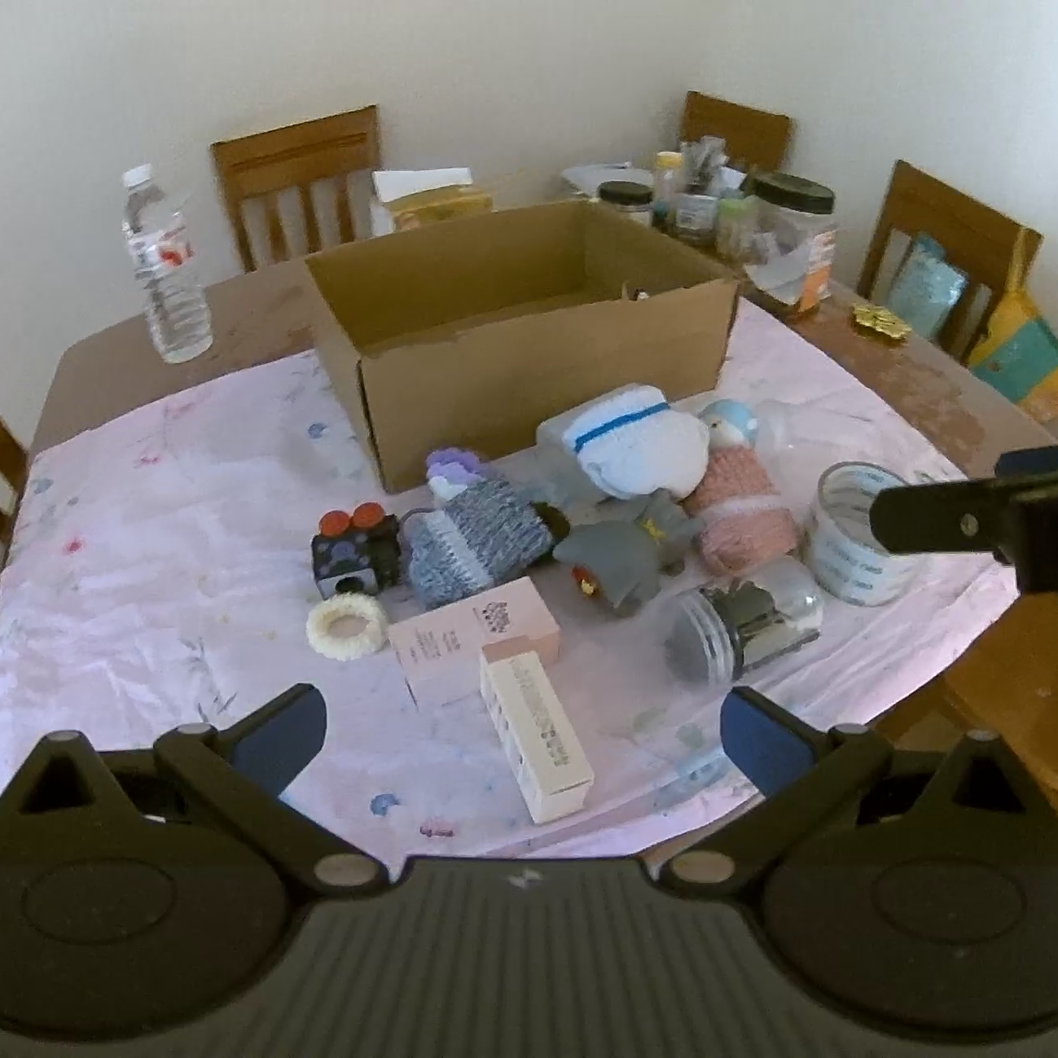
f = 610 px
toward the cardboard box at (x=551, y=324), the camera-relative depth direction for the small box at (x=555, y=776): farther
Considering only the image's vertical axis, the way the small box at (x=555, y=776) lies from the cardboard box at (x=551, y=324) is down.
